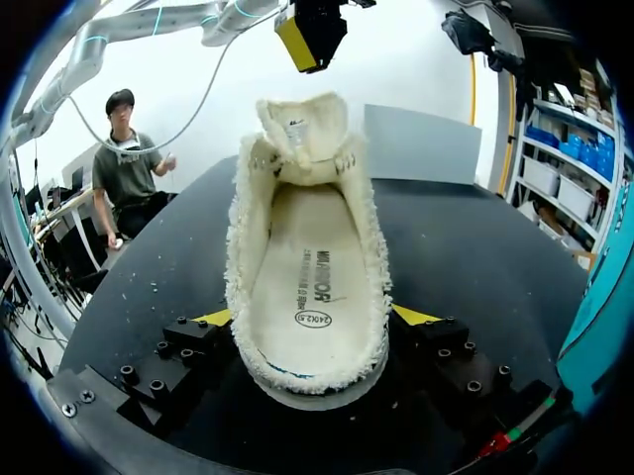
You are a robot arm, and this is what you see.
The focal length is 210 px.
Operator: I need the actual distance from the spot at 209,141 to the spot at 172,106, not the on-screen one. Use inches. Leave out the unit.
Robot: 17.9
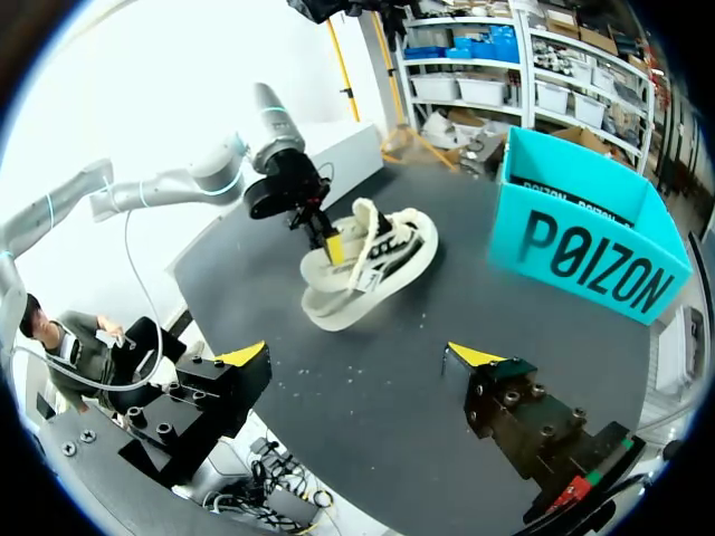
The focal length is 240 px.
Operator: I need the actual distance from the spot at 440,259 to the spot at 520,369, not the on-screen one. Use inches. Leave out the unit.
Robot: 13.0
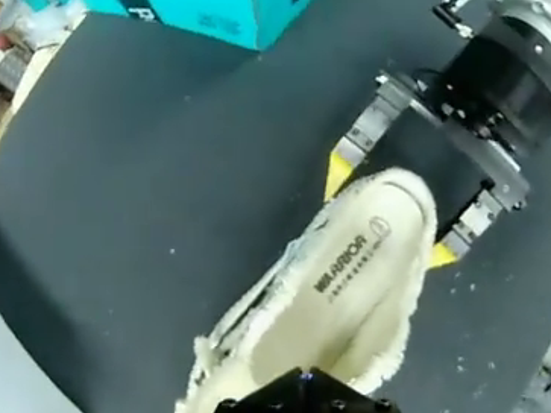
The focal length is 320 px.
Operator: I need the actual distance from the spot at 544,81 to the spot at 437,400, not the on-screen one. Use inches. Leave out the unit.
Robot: 10.8
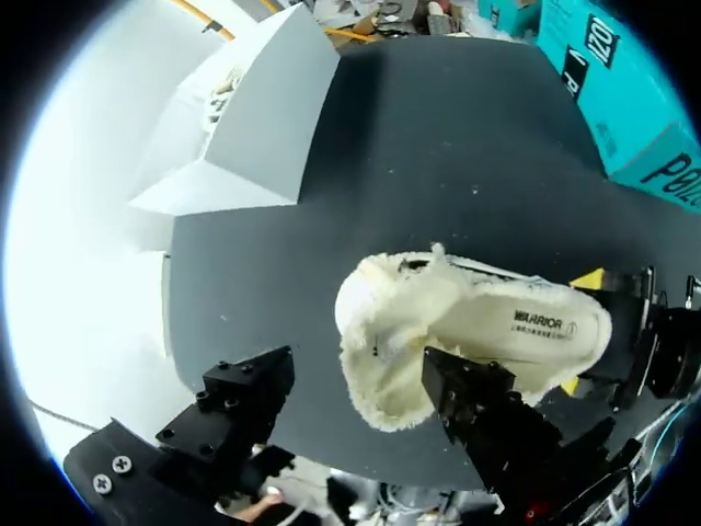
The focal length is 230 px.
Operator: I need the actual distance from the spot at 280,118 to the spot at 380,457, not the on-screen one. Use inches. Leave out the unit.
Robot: 16.4
